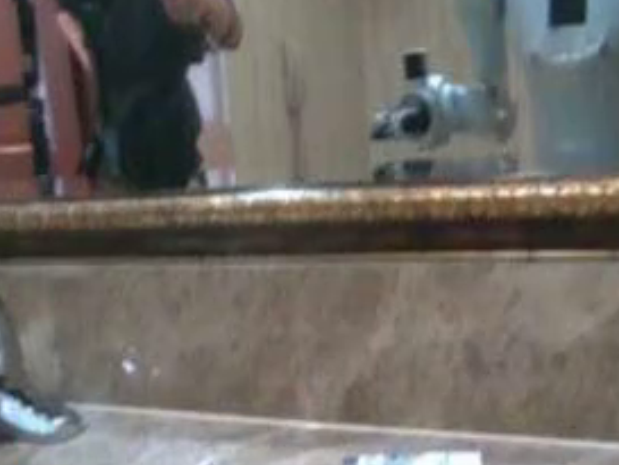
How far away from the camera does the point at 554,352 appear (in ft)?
2.013

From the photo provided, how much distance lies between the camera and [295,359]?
0.754 meters

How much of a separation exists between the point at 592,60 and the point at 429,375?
85.8 cm

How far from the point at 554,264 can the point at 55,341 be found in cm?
57.7

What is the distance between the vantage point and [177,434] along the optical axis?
2.568ft

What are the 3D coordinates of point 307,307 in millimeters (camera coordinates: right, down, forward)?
(-1, 56, 741)

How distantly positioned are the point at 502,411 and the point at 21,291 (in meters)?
0.565

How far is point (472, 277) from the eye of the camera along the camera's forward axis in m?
0.651

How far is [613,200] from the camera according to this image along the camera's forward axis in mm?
535

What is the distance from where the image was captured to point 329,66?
2.575 metres

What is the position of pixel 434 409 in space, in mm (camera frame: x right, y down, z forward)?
(115, 124, 678)

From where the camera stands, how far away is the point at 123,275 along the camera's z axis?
0.854 meters

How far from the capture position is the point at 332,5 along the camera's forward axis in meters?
2.610

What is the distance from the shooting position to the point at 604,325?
1.904 feet

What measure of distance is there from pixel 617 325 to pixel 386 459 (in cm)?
21.0

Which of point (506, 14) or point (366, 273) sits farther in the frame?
point (506, 14)

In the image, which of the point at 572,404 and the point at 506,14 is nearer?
the point at 572,404

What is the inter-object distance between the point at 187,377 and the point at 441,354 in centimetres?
29.2

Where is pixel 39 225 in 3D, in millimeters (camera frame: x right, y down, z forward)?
(-285, 0, 891)

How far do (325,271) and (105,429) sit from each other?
0.278 m
